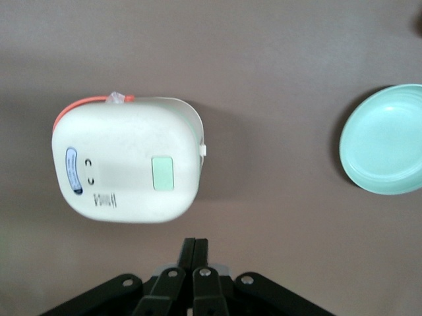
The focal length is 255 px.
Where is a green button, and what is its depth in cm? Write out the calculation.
Position in the image: (161, 174)
Endpoints: (152, 174), (173, 174)
Apparent size = 173 - 152 = 21 px
Physical size ~ 2.6 cm
Distance = focal length * physical size / apparent size = 255 * 2.6 / 21 = 31.6 cm
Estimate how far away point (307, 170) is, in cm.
48.8
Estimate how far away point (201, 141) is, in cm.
41.6
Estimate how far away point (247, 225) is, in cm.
53.4
